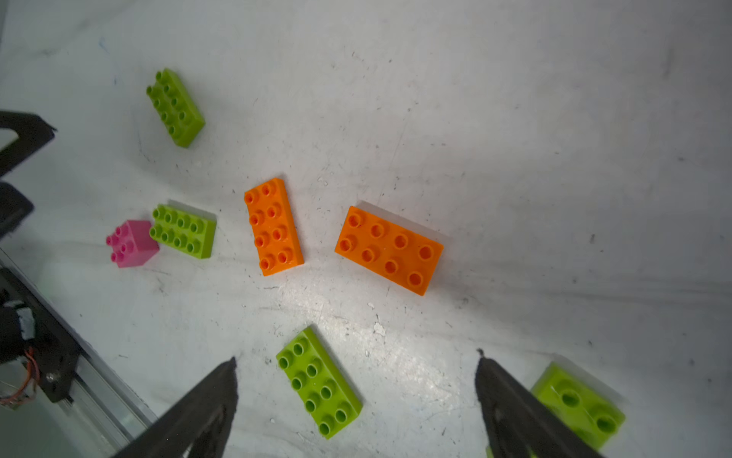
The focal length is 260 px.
Starting at the orange brick seen at 377,244 in the picture, which horizontal direction leads toward the pink square brick seen at 133,245, right or left? -> left
To approach the pink square brick seen at 133,245, should a gripper at the image's centre head right or left in the picture? -> left
